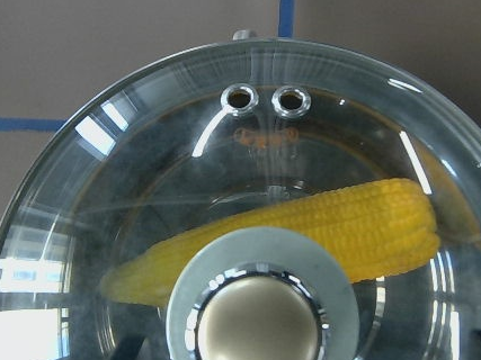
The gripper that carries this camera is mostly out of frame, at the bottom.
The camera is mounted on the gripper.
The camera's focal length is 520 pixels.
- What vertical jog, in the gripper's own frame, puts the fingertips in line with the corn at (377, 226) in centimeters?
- Relative to where the jaws point in the wrist view, the corn at (377, 226) is 1.2 centimetres up.
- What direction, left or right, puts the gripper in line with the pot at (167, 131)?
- To reach the pot at (167, 131), the hand has to go left.
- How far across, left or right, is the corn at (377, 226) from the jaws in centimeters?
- The left/right displacement of the corn at (377, 226) relative to the tool tip is 4.3 centimetres to the right.
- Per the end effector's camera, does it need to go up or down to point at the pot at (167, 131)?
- In the camera picture, the vertical way to aim at the pot at (167, 131) is up.
